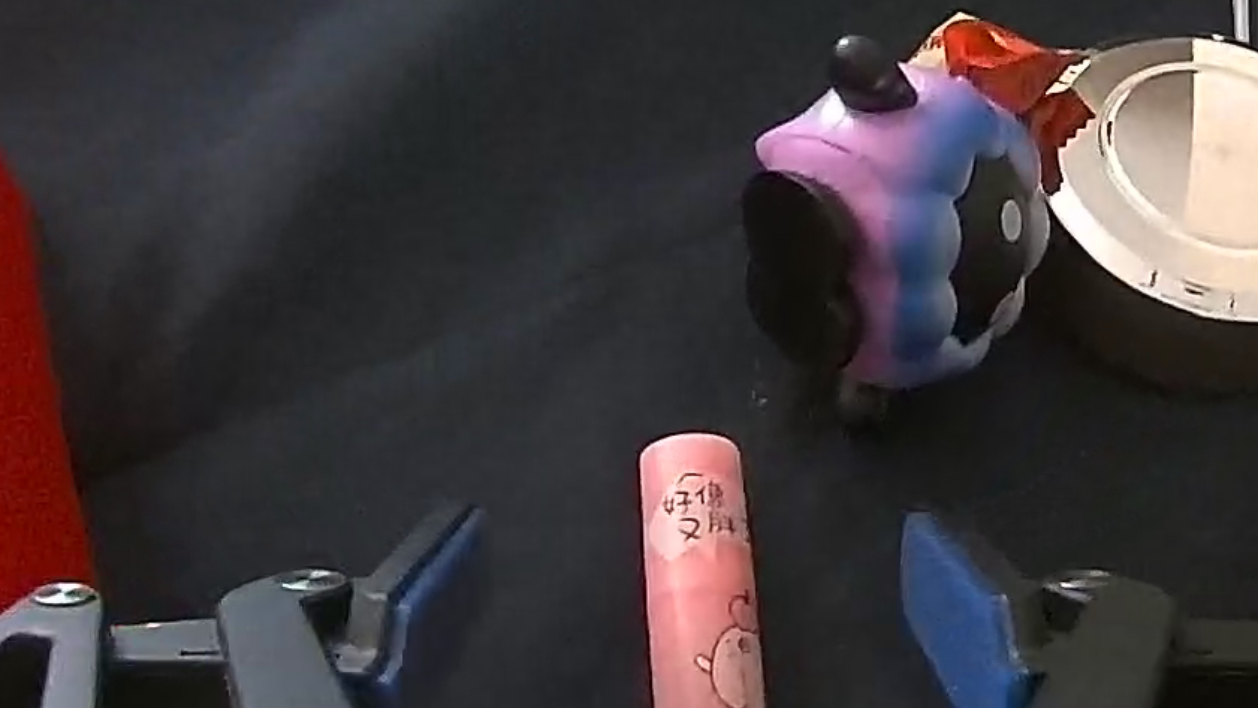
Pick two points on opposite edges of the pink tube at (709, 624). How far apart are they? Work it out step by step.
True size ≈ 1.7 cm
Opposite edges: (647, 630), (759, 621)
Size in pixels = √((759 - 647)² + (630 - 621)²) = 112 px
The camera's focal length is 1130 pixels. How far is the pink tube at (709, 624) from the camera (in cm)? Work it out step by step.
Distance = focal length · true size / size in pixels = 1130 · 1.7 / 112 = 17.2 cm
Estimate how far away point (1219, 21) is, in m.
0.251
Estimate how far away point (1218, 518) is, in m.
0.181
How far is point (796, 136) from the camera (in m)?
0.174
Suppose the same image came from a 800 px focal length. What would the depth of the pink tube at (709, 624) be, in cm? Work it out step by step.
Distance = focal length · true size / size in pixels = 800 · 1.7 / 112 = 12.1 cm
